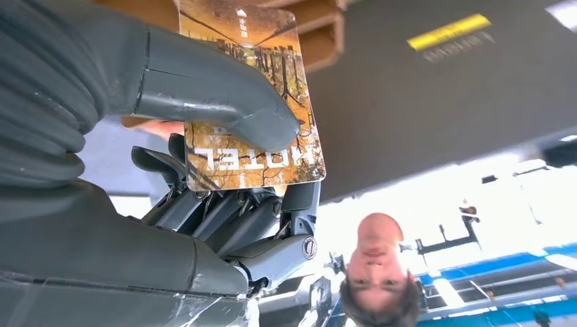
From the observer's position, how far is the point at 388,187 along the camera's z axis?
292mm

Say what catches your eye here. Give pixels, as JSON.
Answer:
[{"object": "room key", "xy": [254, 102]}]
